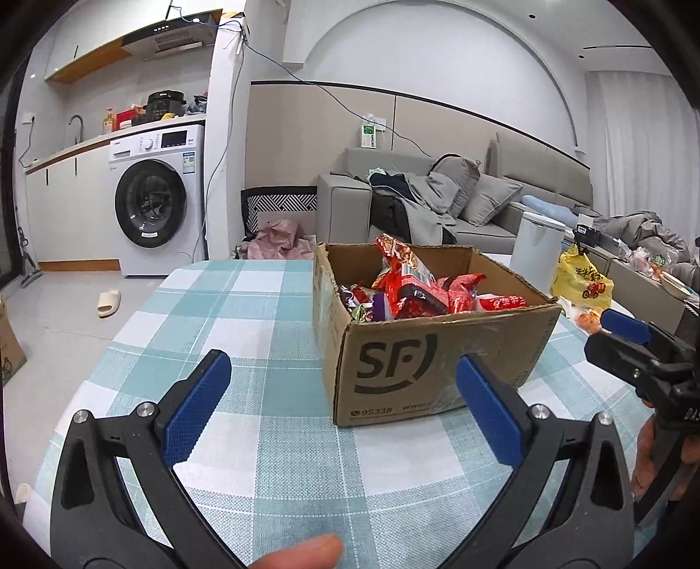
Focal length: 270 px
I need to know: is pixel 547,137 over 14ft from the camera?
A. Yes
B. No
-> B
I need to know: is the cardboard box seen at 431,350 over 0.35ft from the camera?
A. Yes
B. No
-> A
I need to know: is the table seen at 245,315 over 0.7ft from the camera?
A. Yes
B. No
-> A
